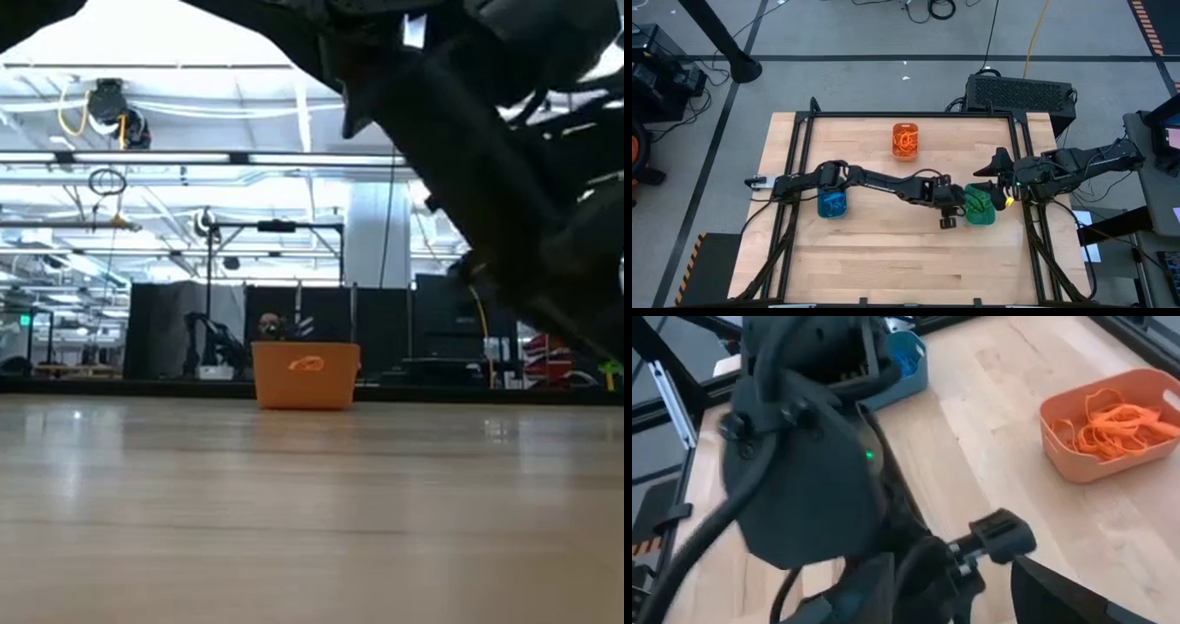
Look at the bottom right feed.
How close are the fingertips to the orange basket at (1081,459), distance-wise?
0.295 metres
